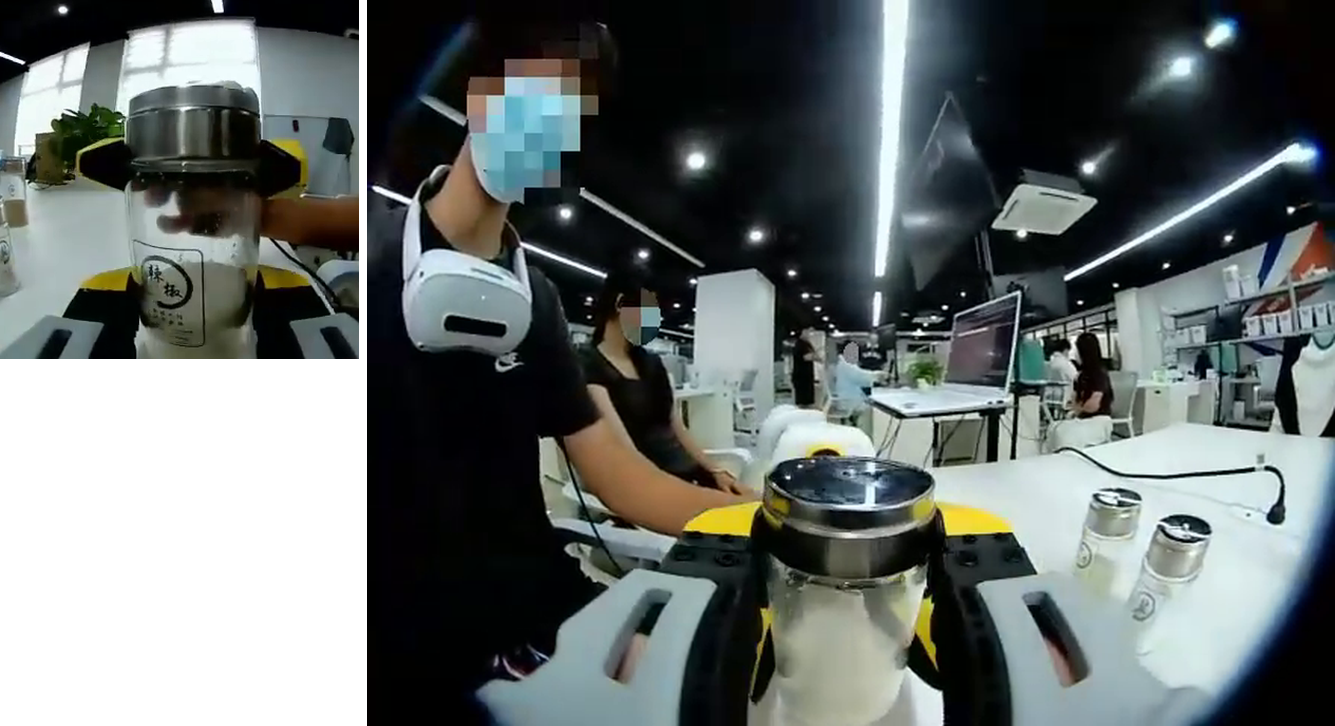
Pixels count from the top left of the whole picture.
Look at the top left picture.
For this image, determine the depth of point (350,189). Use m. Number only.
1.79
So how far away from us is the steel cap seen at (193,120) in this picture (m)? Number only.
0.07
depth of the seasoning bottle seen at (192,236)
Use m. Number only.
0.07
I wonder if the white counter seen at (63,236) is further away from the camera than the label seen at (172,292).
yes
